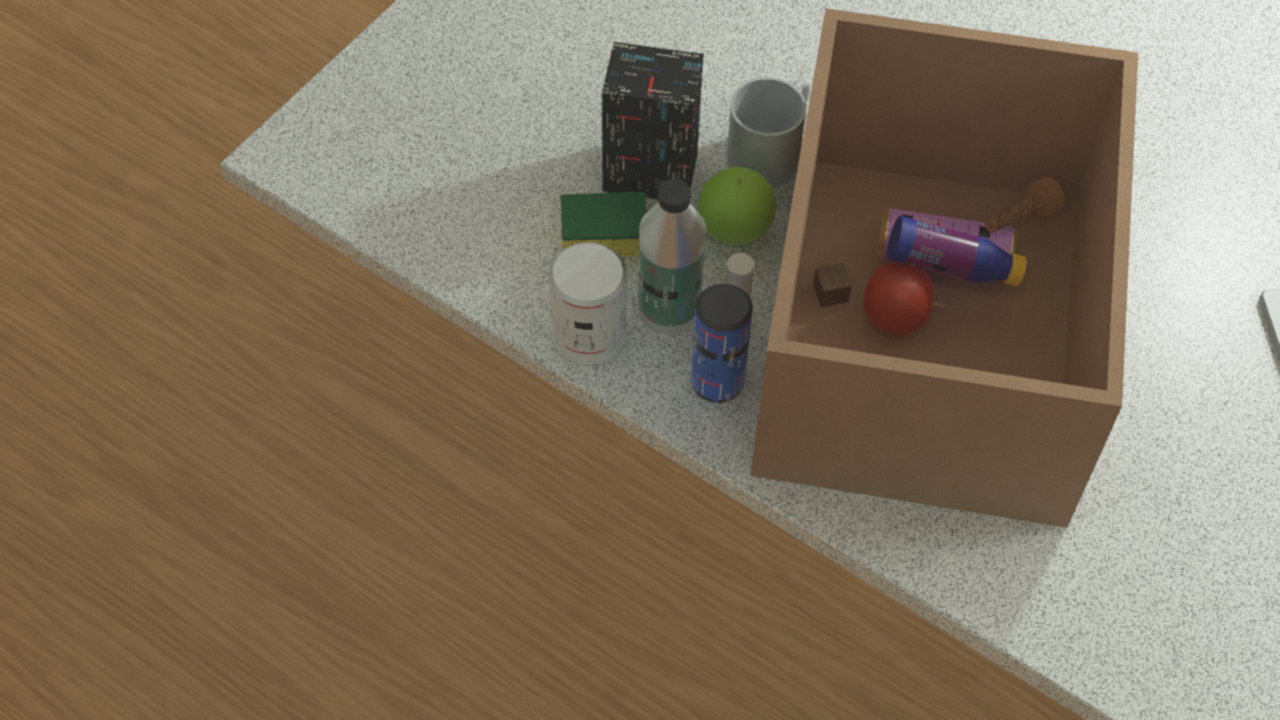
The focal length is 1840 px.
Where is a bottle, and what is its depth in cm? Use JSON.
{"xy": [952, 253], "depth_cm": 177.6}
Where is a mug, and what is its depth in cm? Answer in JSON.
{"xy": [768, 115], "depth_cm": 195.3}
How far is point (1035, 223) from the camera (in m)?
1.913
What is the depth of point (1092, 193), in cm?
181.6
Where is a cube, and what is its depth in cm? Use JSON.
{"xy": [832, 285], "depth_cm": 183.2}
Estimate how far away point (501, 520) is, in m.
2.522
